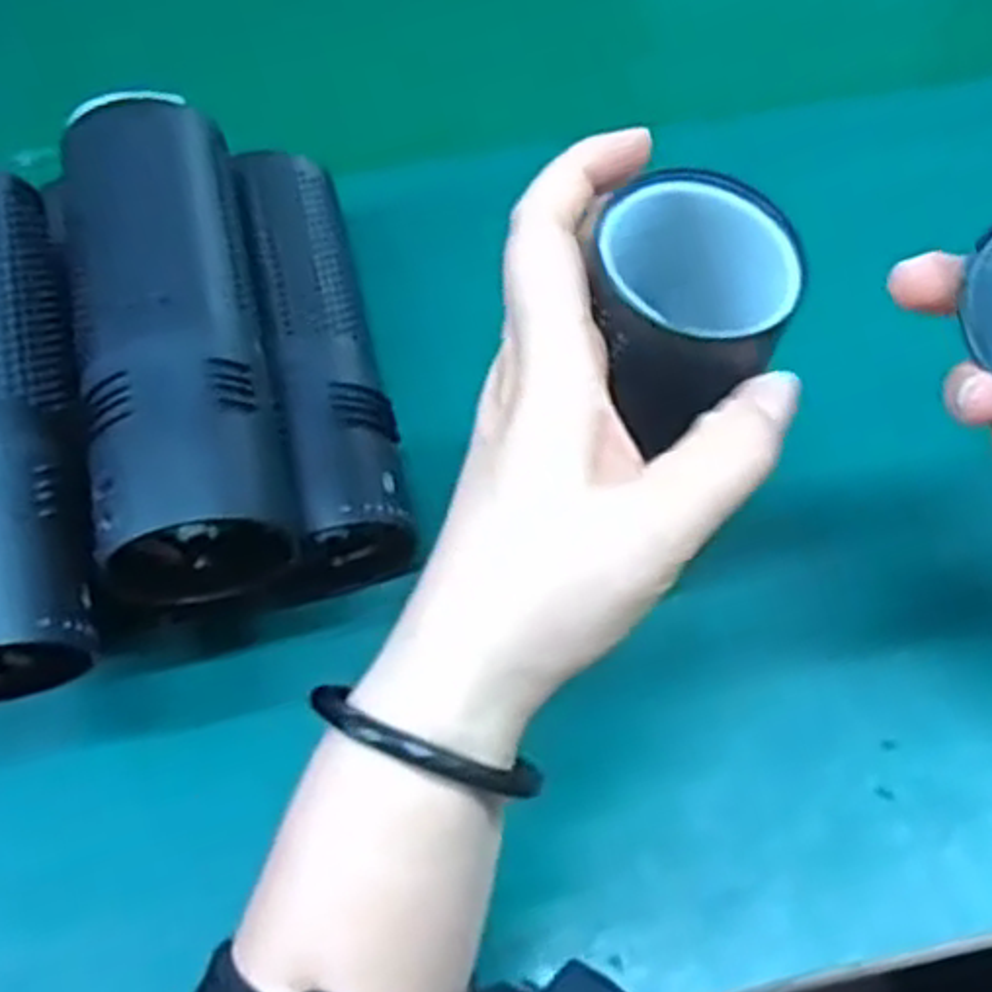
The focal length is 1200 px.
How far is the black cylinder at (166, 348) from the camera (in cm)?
38.5
